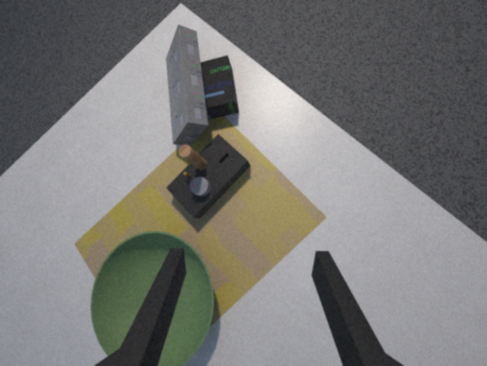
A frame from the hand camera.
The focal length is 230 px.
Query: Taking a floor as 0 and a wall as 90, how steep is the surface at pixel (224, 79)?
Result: Approximately 0°.
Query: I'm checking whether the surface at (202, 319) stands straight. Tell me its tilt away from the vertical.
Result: Approximately 43°.
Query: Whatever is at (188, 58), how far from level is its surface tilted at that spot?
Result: Approximately 42°.
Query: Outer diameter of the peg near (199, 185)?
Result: Approximately 2.8 cm.
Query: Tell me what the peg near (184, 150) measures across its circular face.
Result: Approximately 1.7 cm.
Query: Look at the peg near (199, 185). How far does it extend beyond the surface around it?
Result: Approximately 1.3 cm.
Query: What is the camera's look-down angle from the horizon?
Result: Approximately 75°.
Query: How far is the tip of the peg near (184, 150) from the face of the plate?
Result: Approximately 6.7 cm.
